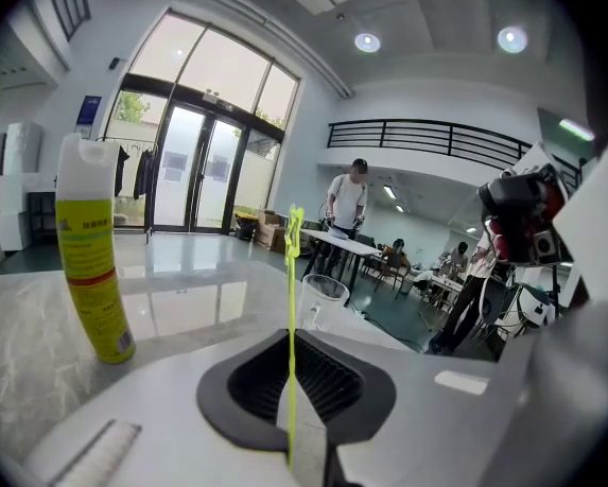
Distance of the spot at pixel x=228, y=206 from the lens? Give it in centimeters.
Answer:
308.5 cm
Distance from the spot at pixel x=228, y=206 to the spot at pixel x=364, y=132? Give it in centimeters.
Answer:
366.8 cm
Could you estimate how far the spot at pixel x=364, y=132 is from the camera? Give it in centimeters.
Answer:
345.1 cm
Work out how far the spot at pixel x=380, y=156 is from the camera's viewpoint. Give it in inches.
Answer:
122.9 in
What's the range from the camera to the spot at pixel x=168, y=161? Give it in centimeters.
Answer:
201.0 cm
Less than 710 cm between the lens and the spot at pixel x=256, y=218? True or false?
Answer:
true
